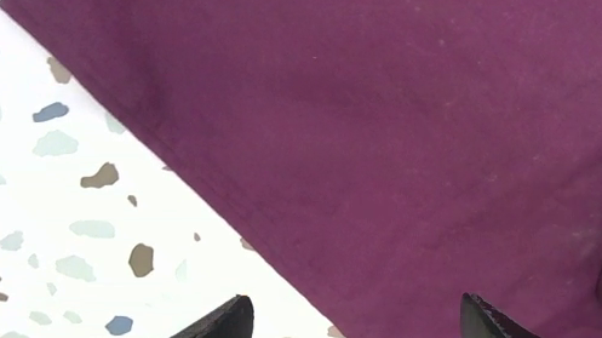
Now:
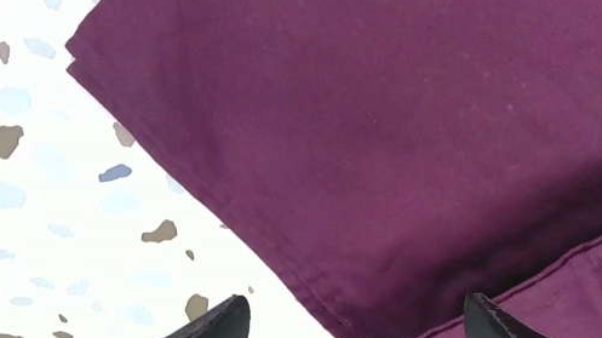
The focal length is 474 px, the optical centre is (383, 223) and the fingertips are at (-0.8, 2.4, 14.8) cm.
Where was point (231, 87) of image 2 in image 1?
[172, 22]
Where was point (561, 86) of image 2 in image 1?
[487, 21]
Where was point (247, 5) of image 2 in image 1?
out of view
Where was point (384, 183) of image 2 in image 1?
[328, 121]
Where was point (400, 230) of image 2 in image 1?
[345, 170]
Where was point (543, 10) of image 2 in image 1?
out of view
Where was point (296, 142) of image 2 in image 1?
[239, 80]
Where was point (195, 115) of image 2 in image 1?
[136, 51]
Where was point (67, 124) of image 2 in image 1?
out of view
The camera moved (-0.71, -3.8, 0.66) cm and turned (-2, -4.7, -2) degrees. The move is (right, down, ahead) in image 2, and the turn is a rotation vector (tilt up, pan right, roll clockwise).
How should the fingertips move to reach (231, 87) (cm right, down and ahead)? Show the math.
Same point in image 1: (172, 22)
Lens distortion: small
Corrected for the turn = (172, 22) rotated by (2, 4.7, 2) degrees = (221, 2)
Parallax in y = 2 - 87 = -85 px
Pixels from centre = 2 - 223 = -221 px
Depth = (focal length * move down - pixels from centre * move ahead) / parallax = (474 * (-3.8) - (-221) * 0.66) / (-85) = (-1801.2 - (-145.86)) / (-85) = -1655.34 / (-85) = 19.5 cm
Right of the camera = (x - centre x) * depth / focal length = (231 - 383) * 19.5 / 474 = -6.3 cm
Down from the camera = (y - centre y) * depth / focal length = (87 - 223) * 19.5 / 474 = -5.6 cm
Offset = (right, down, depth) - fingertips = (-6.3, -5.6, 19.5) - (-0.8, 2.4, 14.8) = (-5.5, -8.0, 4.7) cm
Is that point where the fingertips would close? no
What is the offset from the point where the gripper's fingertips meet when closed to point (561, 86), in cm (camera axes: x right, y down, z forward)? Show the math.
Same point in image 1: (487, 21)
Lens distortion: small
Corrected for the turn = (487, 21) rotated by (2, 4.7, 2) degrees = (538, 1)
Parallax in y = 1 - 86 = -85 px
Pixels from centre = 1 - 223 = -222 px
Depth = (focal length * move down - pixels from centre * move ahead) / parallax = (474 * (-3.8) - (-222) * 0.66) / (-85) = (-1801.2 - (-146.52)) / (-85) = -1654.68 / (-85) = 19.5 cm
Right of the camera = (x - centre x) * depth / focal length = (561 - 383) * 19.5 / 474 = 7.3 cm
Down from the camera = (y - centre y) * depth / focal length = (86 - 223) * 19.5 / 474 = -5.6 cm
Offset = (right, down, depth) - fingertips = (7.3, -5.6, 19.5) - (-0.8, 2.4, 14.8) = (8.1, -8.0, 4.7) cm
Is that point where the fingertips would close? no
